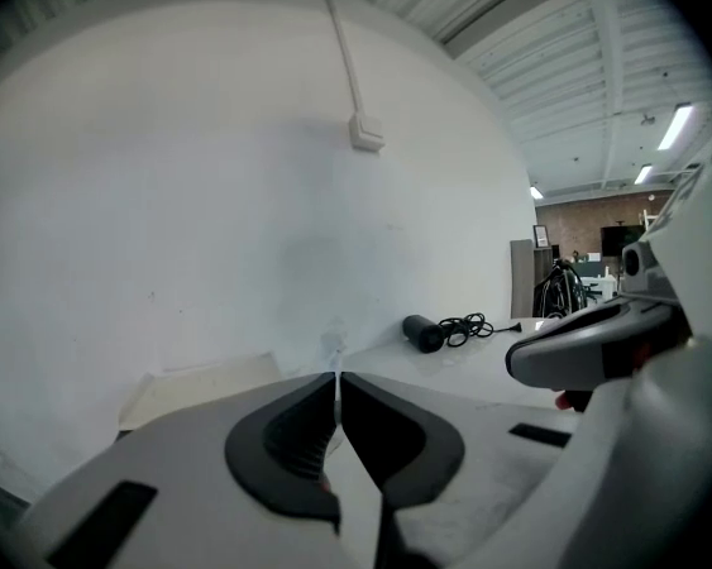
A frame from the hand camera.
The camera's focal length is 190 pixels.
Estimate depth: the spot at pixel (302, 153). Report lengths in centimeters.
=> 38.2 centimeters
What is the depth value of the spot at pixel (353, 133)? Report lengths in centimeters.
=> 42.5 centimeters
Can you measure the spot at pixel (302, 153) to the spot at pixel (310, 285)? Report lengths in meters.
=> 0.311 meters
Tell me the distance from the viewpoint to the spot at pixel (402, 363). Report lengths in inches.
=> 16.7 inches
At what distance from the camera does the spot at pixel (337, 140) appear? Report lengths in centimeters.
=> 42.2 centimeters
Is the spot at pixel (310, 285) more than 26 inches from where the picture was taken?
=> no
